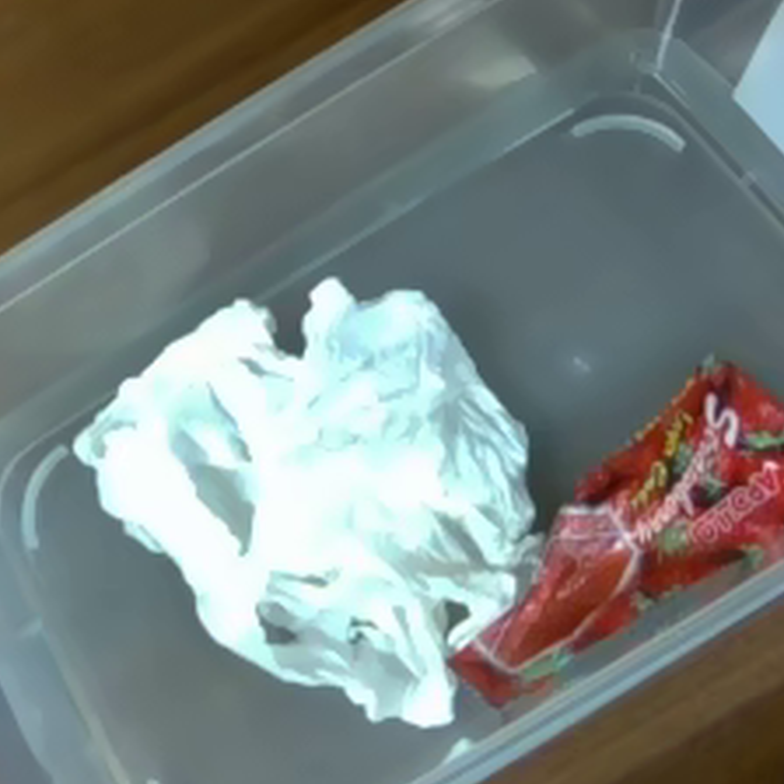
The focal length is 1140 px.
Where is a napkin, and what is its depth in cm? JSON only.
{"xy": [309, 502], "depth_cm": 35.8}
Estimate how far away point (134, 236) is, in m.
0.35
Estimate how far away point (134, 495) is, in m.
0.38
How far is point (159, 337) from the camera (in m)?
0.41
